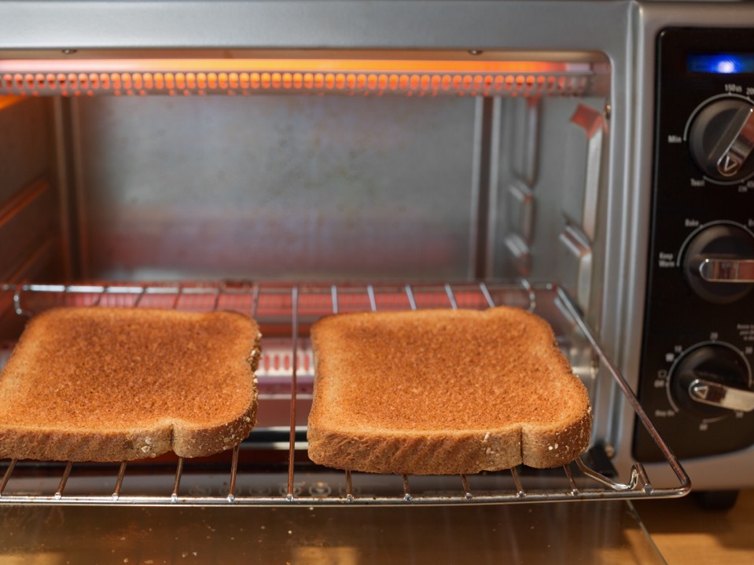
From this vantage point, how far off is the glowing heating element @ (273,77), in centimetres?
About 59.0 cm

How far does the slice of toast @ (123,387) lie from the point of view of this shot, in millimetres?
About 590 mm

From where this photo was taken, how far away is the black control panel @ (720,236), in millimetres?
About 587 mm

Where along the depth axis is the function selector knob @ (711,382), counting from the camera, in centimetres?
About 59.8 cm

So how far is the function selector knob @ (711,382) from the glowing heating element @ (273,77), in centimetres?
About 22.5 cm

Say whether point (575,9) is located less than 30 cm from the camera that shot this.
Nope

